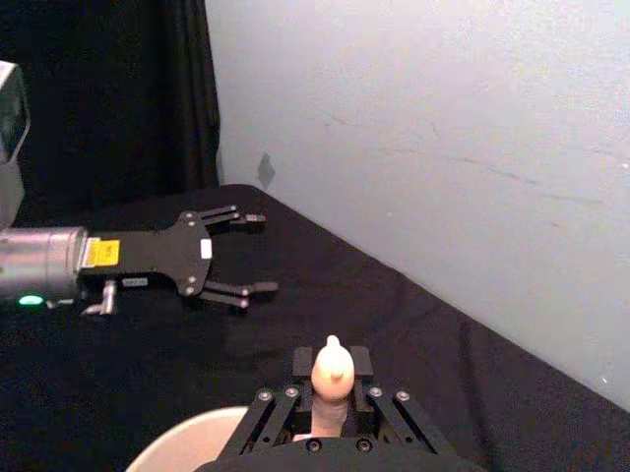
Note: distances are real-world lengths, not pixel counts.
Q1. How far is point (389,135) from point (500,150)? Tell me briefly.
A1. Going straight from point (389,135) to point (500,150) covers 14.9 centimetres.

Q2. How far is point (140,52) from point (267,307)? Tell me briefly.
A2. Going straight from point (140,52) to point (267,307) covers 63.2 centimetres.

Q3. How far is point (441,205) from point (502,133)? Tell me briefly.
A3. Going straight from point (441,205) to point (502,133) covers 10.8 centimetres.

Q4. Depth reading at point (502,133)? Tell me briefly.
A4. The distance between the lens and point (502,133) is 37.8 centimetres.

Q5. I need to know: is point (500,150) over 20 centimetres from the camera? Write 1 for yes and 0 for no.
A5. 1

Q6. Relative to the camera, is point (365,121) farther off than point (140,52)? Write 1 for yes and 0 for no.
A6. 0

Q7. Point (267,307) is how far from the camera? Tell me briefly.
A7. The camera is separated from point (267,307) by 46.2 centimetres.

